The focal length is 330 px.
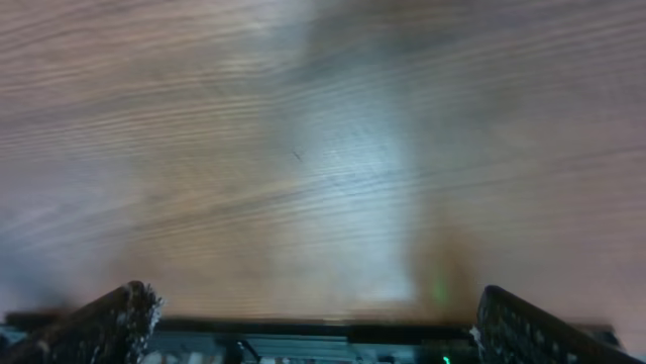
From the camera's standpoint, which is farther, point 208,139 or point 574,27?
point 208,139

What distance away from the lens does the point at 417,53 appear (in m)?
0.177

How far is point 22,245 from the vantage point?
1.217 ft

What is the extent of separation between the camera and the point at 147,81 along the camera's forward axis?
0.698ft

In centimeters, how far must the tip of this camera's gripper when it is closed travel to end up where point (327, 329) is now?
31.9

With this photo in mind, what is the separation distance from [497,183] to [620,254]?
0.403 feet

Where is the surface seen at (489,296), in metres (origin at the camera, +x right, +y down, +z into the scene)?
(0.047, 0.032, 0.090)

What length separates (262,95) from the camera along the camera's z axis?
207 mm

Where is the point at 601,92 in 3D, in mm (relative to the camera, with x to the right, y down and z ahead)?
(152, -48, 176)

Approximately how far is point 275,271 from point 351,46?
23.1 centimetres

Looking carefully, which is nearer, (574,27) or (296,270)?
(574,27)

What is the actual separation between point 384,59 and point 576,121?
0.387ft

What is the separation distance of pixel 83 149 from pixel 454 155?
282 mm

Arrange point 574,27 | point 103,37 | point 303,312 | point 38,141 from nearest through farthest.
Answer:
point 574,27, point 103,37, point 38,141, point 303,312

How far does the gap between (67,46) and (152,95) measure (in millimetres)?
57

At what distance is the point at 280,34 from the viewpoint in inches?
7.15

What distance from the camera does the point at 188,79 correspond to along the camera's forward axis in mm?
208

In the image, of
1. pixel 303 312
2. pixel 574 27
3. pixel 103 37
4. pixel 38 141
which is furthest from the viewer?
pixel 303 312

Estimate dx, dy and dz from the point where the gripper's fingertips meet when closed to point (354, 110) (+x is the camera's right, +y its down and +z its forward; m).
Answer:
(0.022, -0.078, 0.109)

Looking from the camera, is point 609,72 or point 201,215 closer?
point 609,72

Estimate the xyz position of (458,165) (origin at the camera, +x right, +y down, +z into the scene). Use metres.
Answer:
(0.093, -0.010, 0.218)

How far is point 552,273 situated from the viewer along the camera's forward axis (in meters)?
0.271

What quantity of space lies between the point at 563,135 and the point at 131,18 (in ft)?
0.866

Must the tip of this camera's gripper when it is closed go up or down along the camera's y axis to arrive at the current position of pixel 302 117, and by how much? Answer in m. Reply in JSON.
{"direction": "up", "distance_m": 0.076}

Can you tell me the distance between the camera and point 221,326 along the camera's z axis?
16.48 inches

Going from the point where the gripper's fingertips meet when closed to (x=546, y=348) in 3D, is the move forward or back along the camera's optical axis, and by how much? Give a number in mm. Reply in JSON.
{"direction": "back", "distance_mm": 27}

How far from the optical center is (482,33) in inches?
6.54
